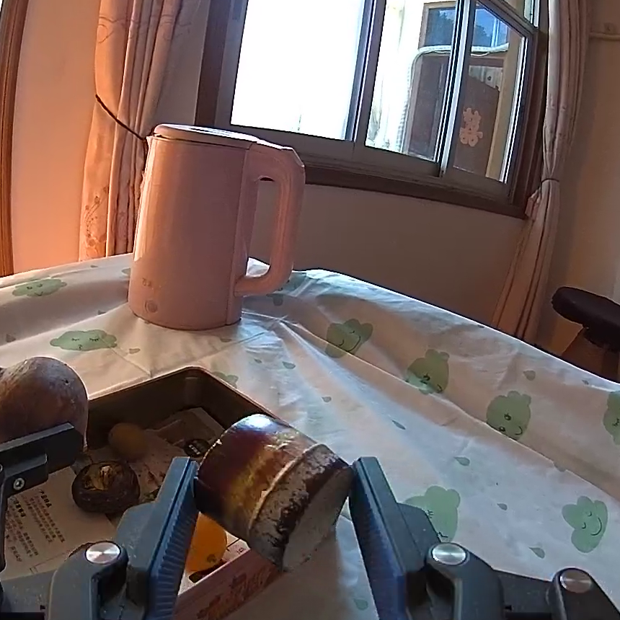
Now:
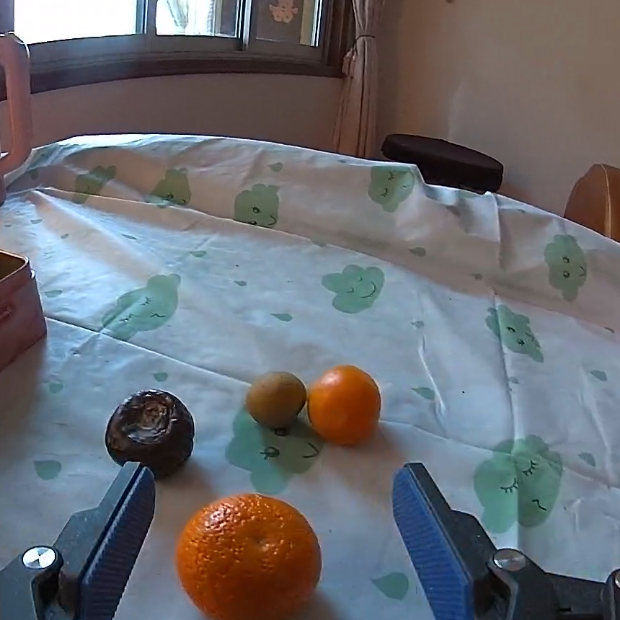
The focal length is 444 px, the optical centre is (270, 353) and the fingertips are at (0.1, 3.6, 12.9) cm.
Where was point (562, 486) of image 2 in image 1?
out of view
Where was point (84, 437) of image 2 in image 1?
out of view
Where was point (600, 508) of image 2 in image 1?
out of view
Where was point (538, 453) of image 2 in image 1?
out of view
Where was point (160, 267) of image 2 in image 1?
[436, 475]
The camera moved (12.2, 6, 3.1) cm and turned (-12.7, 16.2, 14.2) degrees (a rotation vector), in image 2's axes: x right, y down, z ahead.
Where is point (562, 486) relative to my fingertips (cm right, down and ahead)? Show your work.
Match in image 1: out of view, so can't triangulate
Depth by eye ≈ 17.9 cm
Right of the camera ≈ 14.6 cm
Down from the camera ≈ 6.6 cm
From the fingertips = (right, down, depth) - fingertips = (14.6, 6.6, 17.9) - (0.1, 3.6, 12.9) = (14.5, 3.0, 5.0) cm
Between the fingers? no
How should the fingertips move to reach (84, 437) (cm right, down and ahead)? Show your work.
Match in image 1: out of view, so can't triangulate
Depth by eye ≈ 19.0 cm
Right of the camera ≈ -8.6 cm
Down from the camera ≈ 3.9 cm
From the fingertips = (right, down, depth) - fingertips = (-8.6, 3.9, 19.0) - (0.1, 3.6, 12.9) = (-8.7, 0.3, 6.1) cm
Between the fingers? no
